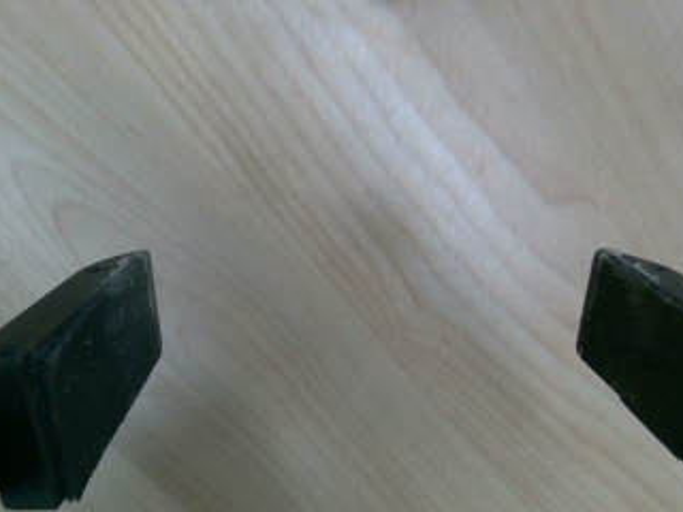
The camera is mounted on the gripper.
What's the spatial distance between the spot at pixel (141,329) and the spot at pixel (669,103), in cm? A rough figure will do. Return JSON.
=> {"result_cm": 16}
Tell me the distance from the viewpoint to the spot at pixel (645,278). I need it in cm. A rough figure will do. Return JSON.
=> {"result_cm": 8}
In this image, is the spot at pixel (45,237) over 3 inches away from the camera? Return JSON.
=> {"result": true}
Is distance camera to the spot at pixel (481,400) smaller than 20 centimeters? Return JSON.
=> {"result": true}
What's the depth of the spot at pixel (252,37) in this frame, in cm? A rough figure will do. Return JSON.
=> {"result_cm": 13}
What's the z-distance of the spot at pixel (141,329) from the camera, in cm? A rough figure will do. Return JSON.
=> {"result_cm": 9}
